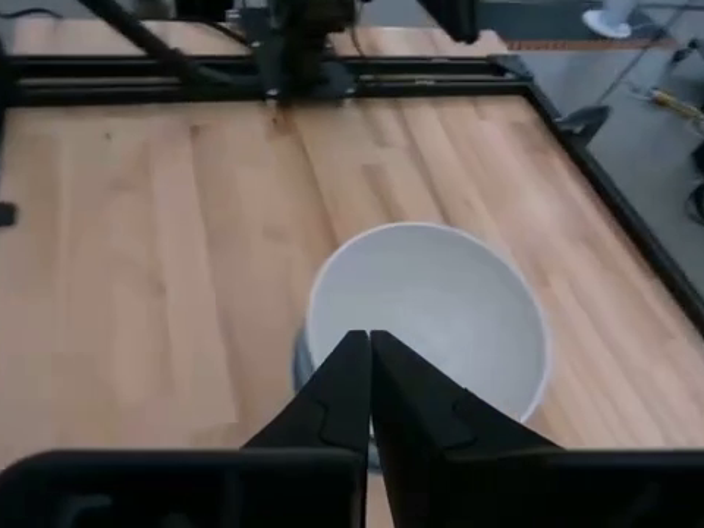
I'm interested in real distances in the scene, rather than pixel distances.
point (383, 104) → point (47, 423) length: 56.4 cm
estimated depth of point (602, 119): 72.0 cm
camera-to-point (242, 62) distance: 65.5 cm
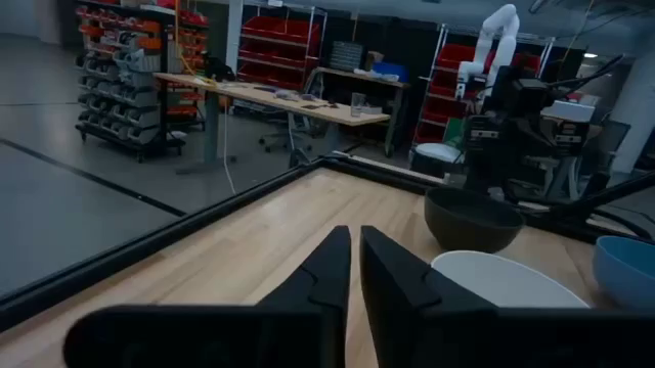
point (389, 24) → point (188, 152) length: 304.7 cm
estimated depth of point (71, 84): 443.3 cm
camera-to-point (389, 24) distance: 437.4 cm
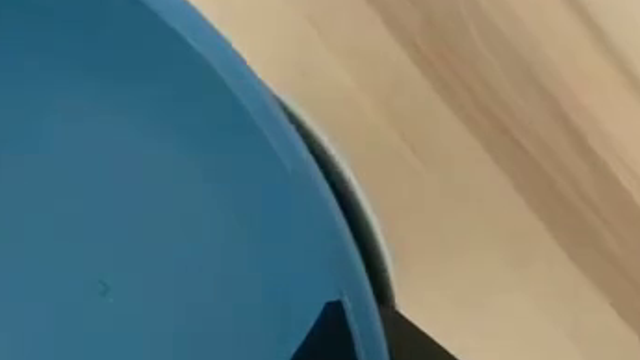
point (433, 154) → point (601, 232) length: 6.3 cm
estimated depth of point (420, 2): 20.6 cm
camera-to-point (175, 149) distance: 11.4 cm
